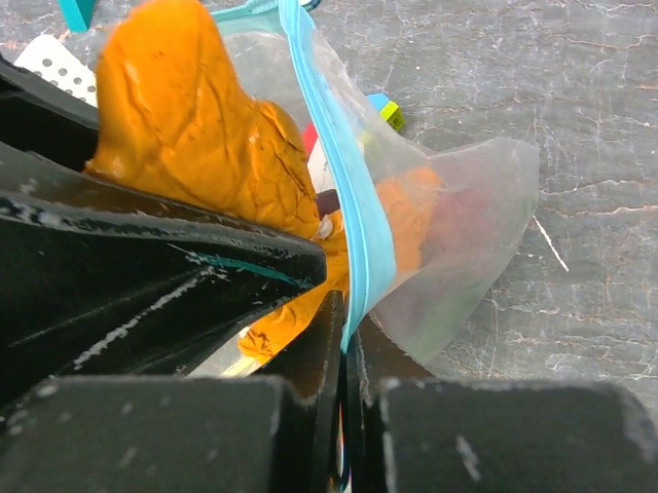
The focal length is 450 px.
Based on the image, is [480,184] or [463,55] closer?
[480,184]

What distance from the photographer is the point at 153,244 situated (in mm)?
93

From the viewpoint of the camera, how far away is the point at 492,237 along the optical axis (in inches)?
13.12

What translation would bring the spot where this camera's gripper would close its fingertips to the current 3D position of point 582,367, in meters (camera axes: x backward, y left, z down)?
(-0.157, -0.175, 0.069)

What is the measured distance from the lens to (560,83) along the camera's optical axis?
1.115ft

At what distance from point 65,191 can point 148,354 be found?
1.77 inches

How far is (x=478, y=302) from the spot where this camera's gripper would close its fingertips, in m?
0.217

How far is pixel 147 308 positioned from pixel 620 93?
0.369m

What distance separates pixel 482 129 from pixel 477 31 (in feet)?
0.288

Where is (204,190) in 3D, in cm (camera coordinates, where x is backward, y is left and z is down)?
(-10.3, 2.8, -1.3)

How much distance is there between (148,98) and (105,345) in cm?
5.1

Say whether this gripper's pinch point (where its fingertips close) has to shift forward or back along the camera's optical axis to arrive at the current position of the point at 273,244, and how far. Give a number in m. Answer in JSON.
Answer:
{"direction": "back", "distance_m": 0.038}

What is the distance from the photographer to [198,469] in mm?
31

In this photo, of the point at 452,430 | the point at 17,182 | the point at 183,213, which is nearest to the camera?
the point at 452,430

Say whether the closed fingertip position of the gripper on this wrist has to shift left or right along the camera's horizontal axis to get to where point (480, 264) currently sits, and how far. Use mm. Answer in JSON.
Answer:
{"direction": "right", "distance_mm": 110}

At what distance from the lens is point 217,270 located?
10.7 cm

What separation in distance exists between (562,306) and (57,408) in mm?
343

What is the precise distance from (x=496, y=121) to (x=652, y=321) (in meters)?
0.186

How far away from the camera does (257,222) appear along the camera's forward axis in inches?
4.60

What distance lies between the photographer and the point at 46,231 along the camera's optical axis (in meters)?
0.080

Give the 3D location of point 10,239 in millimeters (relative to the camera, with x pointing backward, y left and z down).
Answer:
(-77, 54, -1)

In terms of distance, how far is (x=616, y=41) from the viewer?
1.089 ft

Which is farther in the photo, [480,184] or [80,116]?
[480,184]

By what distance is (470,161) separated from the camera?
350mm

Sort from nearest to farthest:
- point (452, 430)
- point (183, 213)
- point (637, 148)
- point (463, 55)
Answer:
point (452, 430) < point (183, 213) < point (637, 148) < point (463, 55)

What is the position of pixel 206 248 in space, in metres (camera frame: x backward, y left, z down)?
(-0.099, 0.027, 0.000)
